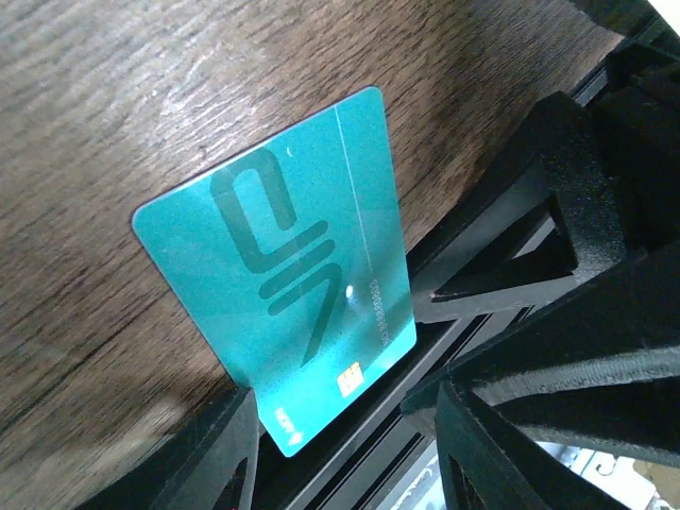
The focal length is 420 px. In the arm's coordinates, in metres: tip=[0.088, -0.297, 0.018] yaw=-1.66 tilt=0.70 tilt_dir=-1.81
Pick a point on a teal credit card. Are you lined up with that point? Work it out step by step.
Teal credit card: at (277, 249)
Spot straight below the gripper: (305, 370)
Offset right in the picture ~ -0.004 m
Offset up in the picture ~ 0.037 m
Picture right, in the arm's axes = (cos(yaw), sin(yaw)) = (cos(-1.66), sin(-1.66)) = (-0.089, -0.996)
Picture up, in the arm's axes = (-sin(yaw), cos(yaw)) = (0.996, -0.089)
Move = offset right * picture right + offset up * picture up = -0.004 * (-0.089, -0.996) + 0.037 * (0.996, -0.089) = (0.037, 0.001) m
Target = tip + move = (0.088, -0.297) + (0.037, 0.001) = (0.125, -0.296) m
Length of the move = sqrt(0.037**2 + 0.001**2) = 0.037 m
Lined up (within 0.02 m)? 0.037 >= 0.02, so no
